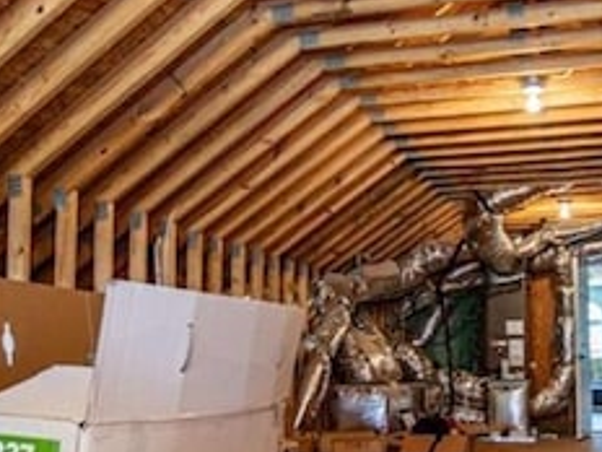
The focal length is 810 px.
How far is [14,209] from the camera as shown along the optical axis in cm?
405

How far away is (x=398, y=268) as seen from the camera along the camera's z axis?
317 inches

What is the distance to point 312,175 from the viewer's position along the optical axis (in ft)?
18.6

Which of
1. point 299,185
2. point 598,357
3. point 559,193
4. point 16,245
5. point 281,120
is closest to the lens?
point 16,245

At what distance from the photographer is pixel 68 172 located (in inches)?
169

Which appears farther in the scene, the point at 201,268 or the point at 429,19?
the point at 201,268

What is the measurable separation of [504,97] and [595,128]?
0.87 metres

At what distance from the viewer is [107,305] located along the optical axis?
73.9 inches

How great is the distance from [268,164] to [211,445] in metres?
2.98

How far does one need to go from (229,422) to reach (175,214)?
2.68 m

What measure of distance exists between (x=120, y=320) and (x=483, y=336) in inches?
316

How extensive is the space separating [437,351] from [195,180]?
5.20 metres

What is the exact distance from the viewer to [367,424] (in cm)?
633

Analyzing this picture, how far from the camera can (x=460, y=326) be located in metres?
9.52

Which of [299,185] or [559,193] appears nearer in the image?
[299,185]

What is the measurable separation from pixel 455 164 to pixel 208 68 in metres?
2.99

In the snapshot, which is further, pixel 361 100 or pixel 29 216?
pixel 361 100

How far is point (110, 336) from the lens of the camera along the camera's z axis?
1.90 meters

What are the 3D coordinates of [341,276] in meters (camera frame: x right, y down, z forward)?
(0.40, 0.49, 7.63)

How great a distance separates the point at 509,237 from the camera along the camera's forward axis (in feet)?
25.8

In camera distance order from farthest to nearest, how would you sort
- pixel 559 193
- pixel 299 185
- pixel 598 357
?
pixel 598 357
pixel 559 193
pixel 299 185

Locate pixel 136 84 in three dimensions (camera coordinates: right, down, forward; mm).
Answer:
(-714, -614, 3813)

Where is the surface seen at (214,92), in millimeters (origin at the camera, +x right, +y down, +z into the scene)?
(-430, -677, 4385)
